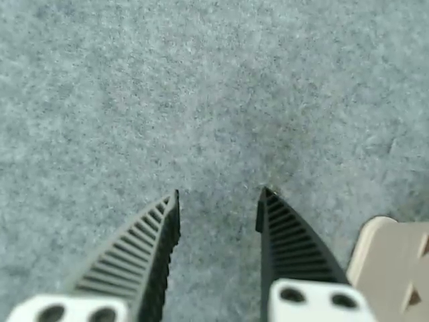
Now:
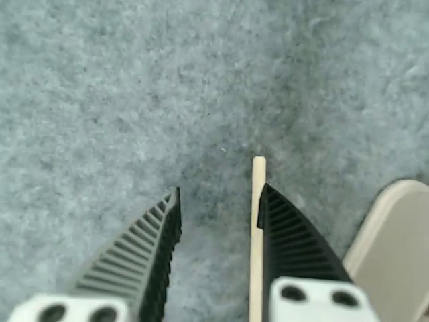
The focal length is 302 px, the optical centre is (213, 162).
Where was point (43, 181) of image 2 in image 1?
[109, 207]
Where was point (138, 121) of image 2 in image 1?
[183, 165]
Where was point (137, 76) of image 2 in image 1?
[184, 134]
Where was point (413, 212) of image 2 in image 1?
[390, 235]
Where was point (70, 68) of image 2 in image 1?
[138, 127]
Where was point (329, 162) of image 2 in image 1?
[322, 200]
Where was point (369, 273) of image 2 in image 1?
[365, 287]
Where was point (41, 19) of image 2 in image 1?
[121, 95]
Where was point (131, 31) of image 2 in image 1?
[181, 106]
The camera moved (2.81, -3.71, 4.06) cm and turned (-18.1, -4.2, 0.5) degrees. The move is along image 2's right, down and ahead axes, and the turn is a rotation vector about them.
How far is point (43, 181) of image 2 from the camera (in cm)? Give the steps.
Same point in image 1: (109, 207)
Lens distortion: small
Without the rotation = (109, 207) rotated by (18.1, 4.2, -0.5) degrees = (133, 112)
Shift in x = 133 − 43 = 90 px
Pixels from centre = 133 − 213 = -80 px
Depth = (focal length × move right − pixels from centre × move ahead) / shift = (302 × 2.81 − (-80) × 4.06) / 90 = (848.62 − (-324.8)) / 90 = 1173.42 / 90 = 13.0 cm
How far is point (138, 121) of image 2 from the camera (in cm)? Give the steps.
Same point in image 1: (183, 165)
Lens distortion: small
Without the rotation = (183, 165) rotated by (18.1, 4.2, -0.5) degrees = (204, 67)
Shift in x = 204 − 138 = 66 px
Pixels from centre = 204 − 213 = -9 px
Depth = (focal length × move right − pixels from centre × move ahead) / shift = (302 × 2.81 − (-9) × 4.06) / 66 = (848.62 − (-36.54)) / 66 = 885.16 / 66 = 13.4 cm
